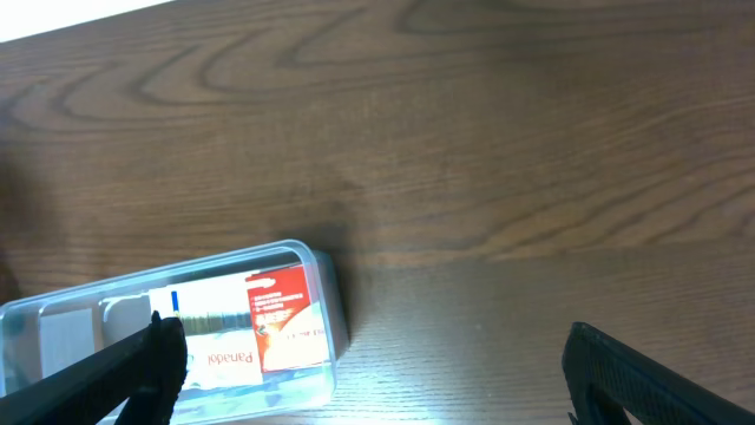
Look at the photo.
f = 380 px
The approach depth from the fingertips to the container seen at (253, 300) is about 20.8 cm.
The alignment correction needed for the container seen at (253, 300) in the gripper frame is 11.1 cm left and 14.6 cm down.
